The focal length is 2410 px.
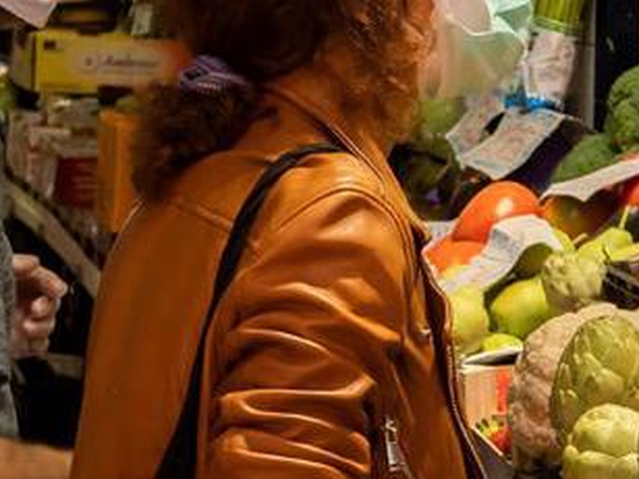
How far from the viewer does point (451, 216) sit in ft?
16.3

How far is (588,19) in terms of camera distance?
16.3 ft

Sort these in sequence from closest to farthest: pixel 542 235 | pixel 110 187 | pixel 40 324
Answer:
pixel 40 324 → pixel 542 235 → pixel 110 187

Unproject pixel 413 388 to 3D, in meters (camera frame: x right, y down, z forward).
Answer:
(0.09, 0.14, 2.25)

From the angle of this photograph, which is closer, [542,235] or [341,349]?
[341,349]

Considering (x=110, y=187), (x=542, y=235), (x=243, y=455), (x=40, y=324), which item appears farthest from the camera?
(x=110, y=187)

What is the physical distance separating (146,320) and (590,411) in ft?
2.06

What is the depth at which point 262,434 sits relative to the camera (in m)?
2.12

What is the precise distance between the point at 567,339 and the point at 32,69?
12.0ft

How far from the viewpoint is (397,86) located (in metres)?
2.31

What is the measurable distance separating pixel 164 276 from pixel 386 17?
320mm

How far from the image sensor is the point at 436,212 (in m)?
5.02

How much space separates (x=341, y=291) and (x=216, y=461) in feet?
0.61

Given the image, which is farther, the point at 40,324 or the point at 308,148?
the point at 40,324

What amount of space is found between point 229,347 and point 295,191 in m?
0.15

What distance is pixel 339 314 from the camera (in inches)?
83.6

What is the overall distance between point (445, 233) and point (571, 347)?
170 cm

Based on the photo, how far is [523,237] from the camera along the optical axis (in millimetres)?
4002

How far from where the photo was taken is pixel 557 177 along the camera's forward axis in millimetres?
4530

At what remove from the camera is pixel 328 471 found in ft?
6.97

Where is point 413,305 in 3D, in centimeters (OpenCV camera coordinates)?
(9, 6, 223)

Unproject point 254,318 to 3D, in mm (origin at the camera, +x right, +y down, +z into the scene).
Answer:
(-58, 70, 2142)

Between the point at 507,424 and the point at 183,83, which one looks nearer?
the point at 183,83
